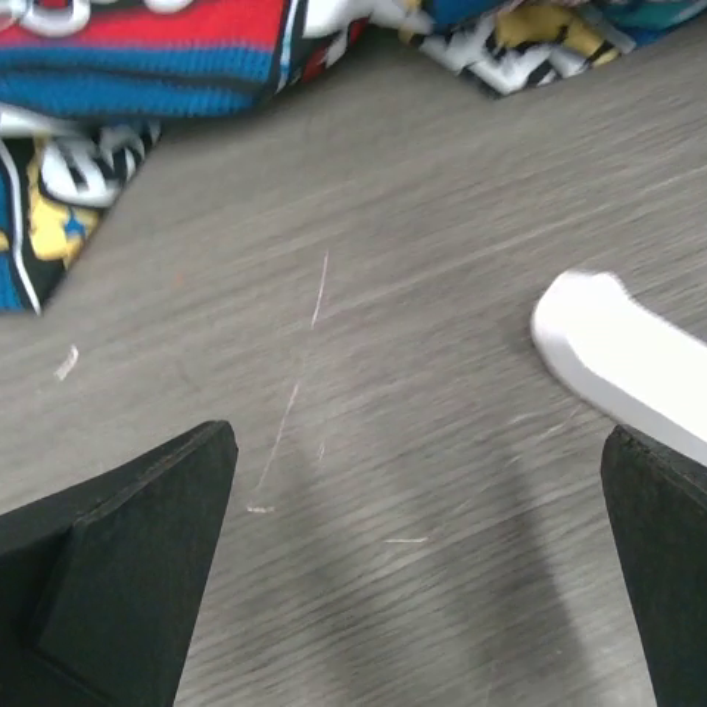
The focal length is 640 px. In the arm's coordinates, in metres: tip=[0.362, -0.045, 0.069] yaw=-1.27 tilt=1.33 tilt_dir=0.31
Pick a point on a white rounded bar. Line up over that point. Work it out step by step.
White rounded bar: pixel (651, 376)
Spot straight below the gripper: (421, 503)
Gap right in the image: about 0.073 m
Gap up in the image: about 0.034 m
Image right, in the arm's axes = (cos(yaw), sin(yaw)) = (cos(-1.27), sin(-1.27)) = (0.296, -0.955)
Image up, in the arm's axes = (-sin(yaw), cos(yaw)) = (0.955, 0.296)
Move = gap right * image right + gap up * image up = 0.073 * (0.296, -0.955) + 0.034 * (0.955, 0.296) = (0.054, -0.060) m
Target = tip + move = (0.362, -0.045) + (0.054, -0.060) = (0.416, -0.105) m
Length of the move = sqrt(0.054^2 + (-0.060)^2) = 0.081 m
Lined up already (within 0.02 m)? 0.081 >= 0.02, so no
